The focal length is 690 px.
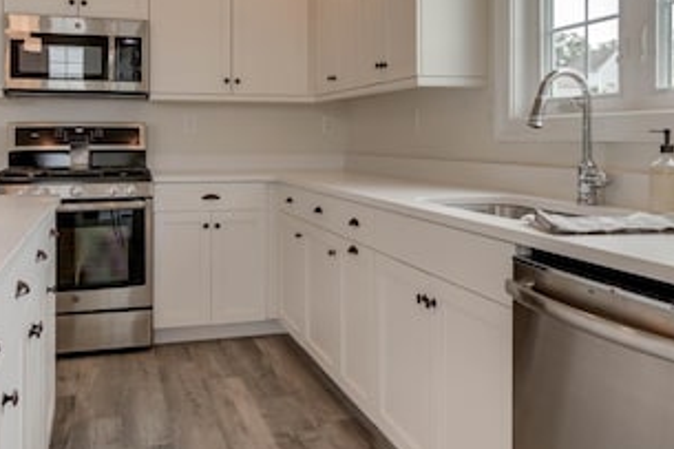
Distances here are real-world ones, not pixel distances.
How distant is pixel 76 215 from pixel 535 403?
2.65 metres

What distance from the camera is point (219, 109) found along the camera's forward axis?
4287mm

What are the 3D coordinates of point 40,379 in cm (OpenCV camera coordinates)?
(-88, 45, 212)

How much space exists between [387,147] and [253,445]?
1.82m

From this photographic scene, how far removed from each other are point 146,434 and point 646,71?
2.14 m

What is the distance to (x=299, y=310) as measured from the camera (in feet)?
11.5

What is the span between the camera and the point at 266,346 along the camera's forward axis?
382cm

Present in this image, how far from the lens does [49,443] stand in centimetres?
249

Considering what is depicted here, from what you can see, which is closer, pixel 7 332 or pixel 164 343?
pixel 7 332

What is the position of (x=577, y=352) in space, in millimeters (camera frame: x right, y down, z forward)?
(470, 244, 1413)

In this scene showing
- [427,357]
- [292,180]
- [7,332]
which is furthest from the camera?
[292,180]

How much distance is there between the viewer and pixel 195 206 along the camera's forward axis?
3726mm

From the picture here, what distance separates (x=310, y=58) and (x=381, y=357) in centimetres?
223

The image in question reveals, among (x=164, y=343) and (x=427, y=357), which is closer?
(x=427, y=357)

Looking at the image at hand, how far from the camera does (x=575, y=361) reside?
1.42 meters

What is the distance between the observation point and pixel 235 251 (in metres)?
3.83

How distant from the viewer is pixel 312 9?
159 inches

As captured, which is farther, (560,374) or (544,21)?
(544,21)

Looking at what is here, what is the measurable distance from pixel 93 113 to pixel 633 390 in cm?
347

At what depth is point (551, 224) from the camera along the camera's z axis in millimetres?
1575

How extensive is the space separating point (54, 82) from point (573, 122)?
2.68m

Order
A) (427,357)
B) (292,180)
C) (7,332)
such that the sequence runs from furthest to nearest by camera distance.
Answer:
(292,180) > (427,357) > (7,332)

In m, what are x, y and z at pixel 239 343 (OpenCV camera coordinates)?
(-0.53, 0.63, 3.87)
